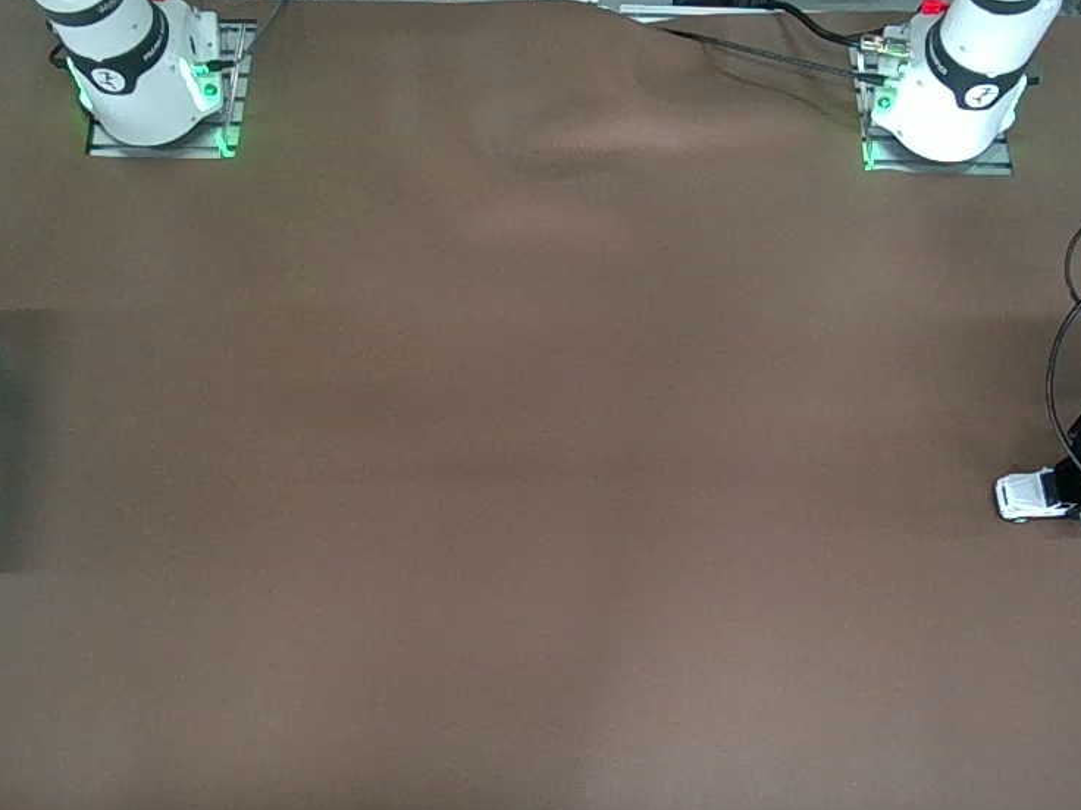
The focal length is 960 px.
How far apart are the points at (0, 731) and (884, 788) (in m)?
0.934
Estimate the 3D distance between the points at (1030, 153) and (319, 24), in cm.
96.6
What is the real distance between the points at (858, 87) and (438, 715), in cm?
98.1
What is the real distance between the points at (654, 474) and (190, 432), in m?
0.547
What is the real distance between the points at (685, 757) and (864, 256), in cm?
65.4
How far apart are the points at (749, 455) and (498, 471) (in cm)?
29.3
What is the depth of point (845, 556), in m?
1.079
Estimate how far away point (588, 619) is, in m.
1.056
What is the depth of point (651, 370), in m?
1.152
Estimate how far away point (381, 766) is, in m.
1.006
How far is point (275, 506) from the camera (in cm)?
110.0
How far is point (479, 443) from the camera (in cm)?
112.1
